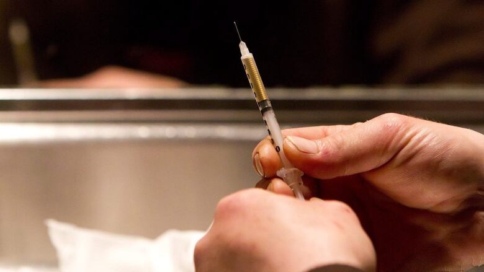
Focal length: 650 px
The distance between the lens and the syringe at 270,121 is 34.8 centimeters.
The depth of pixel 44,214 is 47.0 centimeters.
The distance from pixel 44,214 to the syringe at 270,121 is 21.1 centimeters.
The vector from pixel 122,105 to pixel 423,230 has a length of 24.0 centimeters.
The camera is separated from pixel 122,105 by 49.3 centimeters.
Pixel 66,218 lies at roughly 47.1 centimeters from the camera.
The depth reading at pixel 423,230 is 38.5 centimeters.
